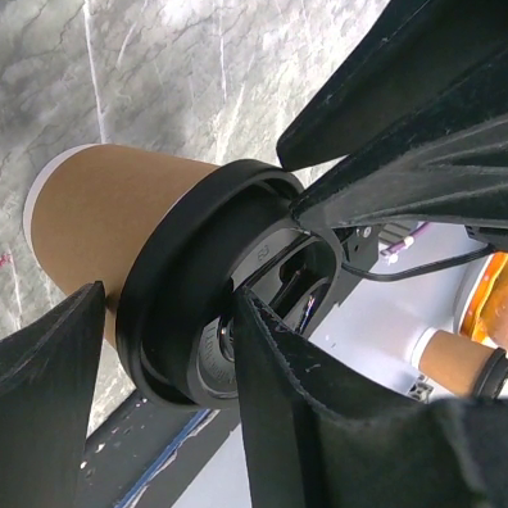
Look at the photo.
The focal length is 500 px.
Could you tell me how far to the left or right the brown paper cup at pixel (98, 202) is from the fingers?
0.9 inches left, more or less.
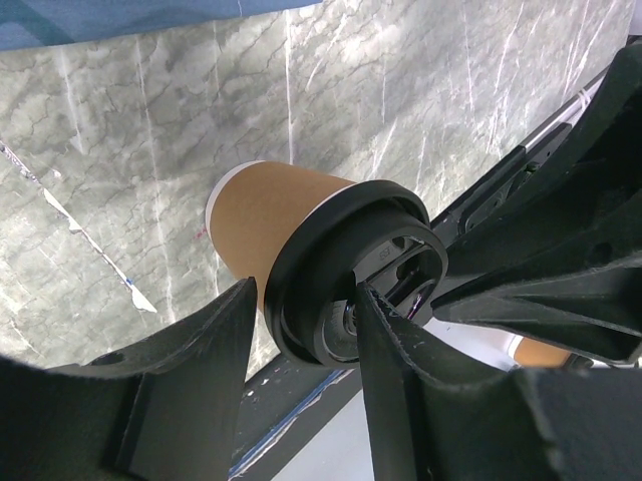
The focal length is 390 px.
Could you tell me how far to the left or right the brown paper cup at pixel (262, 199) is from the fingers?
0.8 inches left, more or less.
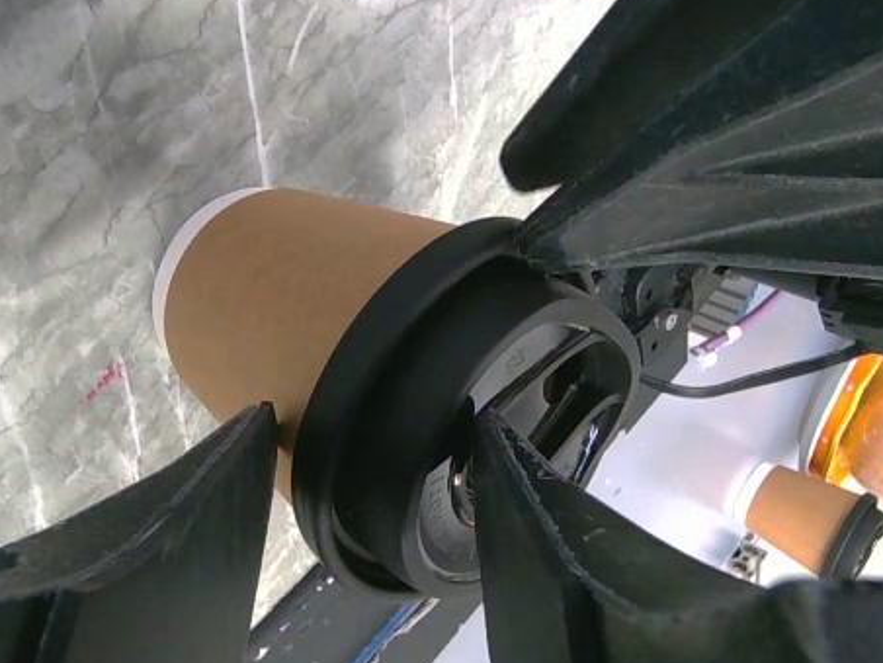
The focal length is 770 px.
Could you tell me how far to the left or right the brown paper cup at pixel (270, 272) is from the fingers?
0.9 inches left, more or less.
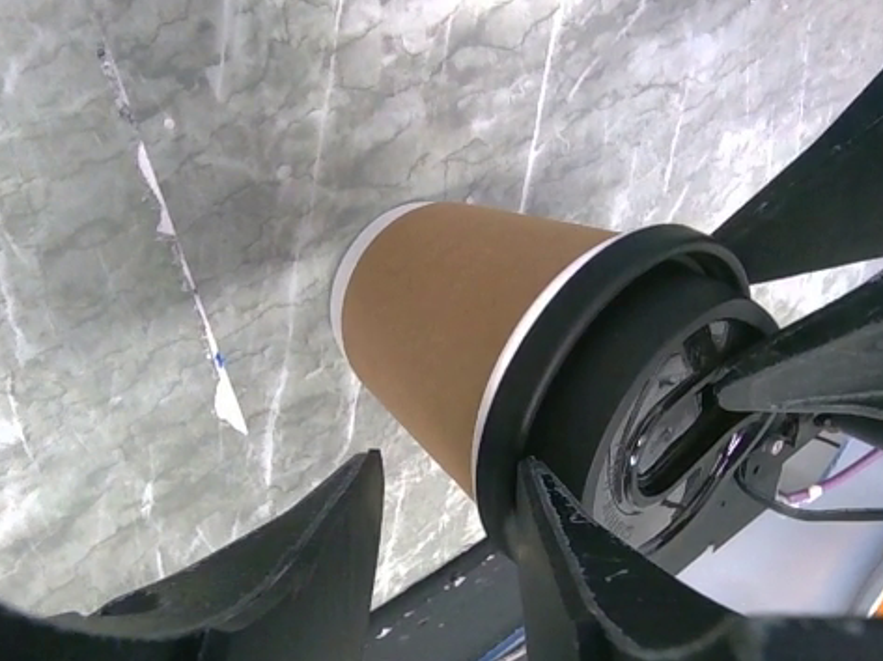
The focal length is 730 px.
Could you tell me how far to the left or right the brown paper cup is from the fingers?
0.1 inches left, more or less.
